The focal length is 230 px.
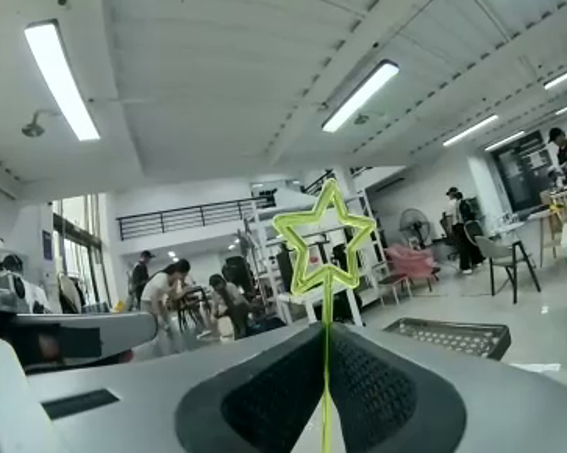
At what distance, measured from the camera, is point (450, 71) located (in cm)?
216.4

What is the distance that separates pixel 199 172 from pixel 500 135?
611.0 cm

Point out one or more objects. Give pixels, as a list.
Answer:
- star stick (327,238)

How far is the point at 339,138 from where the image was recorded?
367.4 centimetres

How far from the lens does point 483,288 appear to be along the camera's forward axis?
7.583 ft

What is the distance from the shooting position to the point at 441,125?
3743mm

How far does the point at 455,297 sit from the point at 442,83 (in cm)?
295.8

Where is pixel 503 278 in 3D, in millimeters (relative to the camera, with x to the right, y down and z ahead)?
(2840, 759, 2249)

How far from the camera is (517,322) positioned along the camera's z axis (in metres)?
1.356

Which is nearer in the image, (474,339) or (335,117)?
(474,339)

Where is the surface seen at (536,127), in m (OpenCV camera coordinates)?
(5.395, -2.143, 3.038)

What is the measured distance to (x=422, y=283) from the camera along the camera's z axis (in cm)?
356.6

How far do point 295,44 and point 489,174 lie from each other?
485.9 centimetres

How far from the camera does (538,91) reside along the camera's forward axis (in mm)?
2300

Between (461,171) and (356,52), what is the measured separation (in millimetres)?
3777

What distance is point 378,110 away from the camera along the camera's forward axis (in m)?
2.970
